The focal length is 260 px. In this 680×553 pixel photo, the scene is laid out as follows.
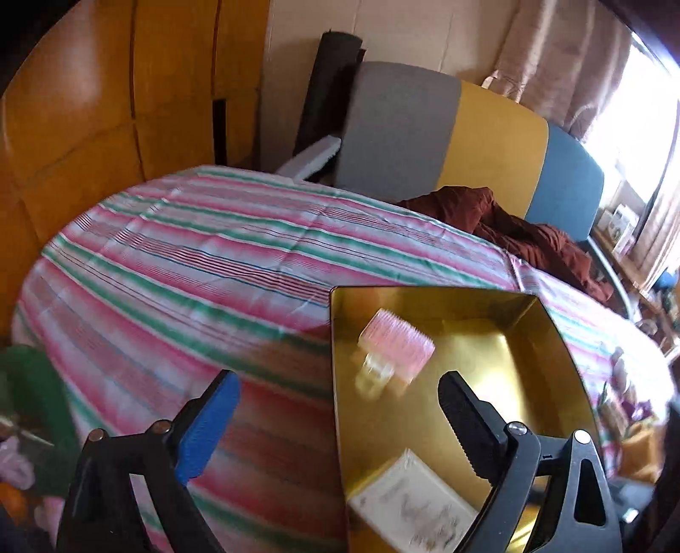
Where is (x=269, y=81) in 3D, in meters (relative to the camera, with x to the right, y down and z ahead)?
(-0.336, -1.053, 0.918)

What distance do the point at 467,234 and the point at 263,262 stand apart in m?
0.374

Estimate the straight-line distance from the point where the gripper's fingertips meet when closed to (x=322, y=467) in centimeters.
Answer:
11.4

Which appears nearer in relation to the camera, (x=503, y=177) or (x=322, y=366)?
(x=322, y=366)

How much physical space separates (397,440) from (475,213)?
1.683 feet

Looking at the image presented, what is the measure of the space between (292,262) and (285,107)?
113.6 cm

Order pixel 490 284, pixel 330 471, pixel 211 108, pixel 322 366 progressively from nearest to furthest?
pixel 330 471 → pixel 322 366 → pixel 490 284 → pixel 211 108

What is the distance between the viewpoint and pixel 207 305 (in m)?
0.274

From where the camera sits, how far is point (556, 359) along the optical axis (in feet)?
0.741

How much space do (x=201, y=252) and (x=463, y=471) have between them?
1.342 ft

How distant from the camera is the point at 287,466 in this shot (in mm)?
176

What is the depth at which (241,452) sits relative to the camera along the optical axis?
177mm

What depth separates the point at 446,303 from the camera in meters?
0.278

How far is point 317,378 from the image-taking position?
23.4 centimetres

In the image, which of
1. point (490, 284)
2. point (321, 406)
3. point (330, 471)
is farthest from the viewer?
point (490, 284)

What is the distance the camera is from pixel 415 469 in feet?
0.443

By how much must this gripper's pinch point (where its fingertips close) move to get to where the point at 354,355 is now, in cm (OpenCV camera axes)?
(1.6, 2.2, 12.1)

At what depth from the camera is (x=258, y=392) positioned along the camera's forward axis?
0.217 m

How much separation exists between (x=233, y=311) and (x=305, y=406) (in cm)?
13.2

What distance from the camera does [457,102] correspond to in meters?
0.651

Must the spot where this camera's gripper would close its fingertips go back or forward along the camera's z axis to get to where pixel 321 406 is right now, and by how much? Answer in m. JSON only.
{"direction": "forward", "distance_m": 0.085}

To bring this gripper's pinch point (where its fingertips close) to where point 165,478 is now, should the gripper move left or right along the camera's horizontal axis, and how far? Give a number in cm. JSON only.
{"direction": "left", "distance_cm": 4.5}

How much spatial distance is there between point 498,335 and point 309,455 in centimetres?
26.3

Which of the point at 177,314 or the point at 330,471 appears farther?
the point at 177,314

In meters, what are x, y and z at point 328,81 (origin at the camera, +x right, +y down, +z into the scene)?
(-0.037, -0.835, 0.751)

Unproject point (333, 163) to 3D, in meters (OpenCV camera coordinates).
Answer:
(-0.017, -0.507, 0.894)

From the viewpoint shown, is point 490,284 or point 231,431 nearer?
point 231,431
